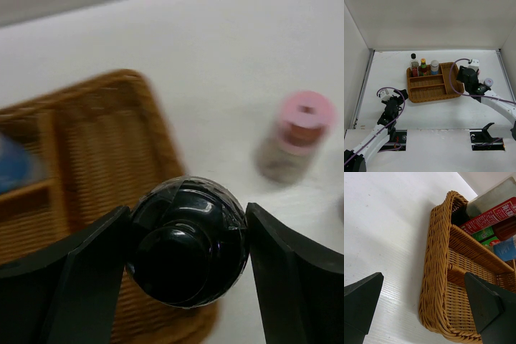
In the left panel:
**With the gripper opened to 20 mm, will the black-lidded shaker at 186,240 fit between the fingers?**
Nope

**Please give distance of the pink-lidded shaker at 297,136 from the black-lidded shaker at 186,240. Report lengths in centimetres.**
16.2

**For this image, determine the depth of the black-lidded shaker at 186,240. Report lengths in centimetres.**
10.3

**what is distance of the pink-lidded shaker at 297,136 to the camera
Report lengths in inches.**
9.0

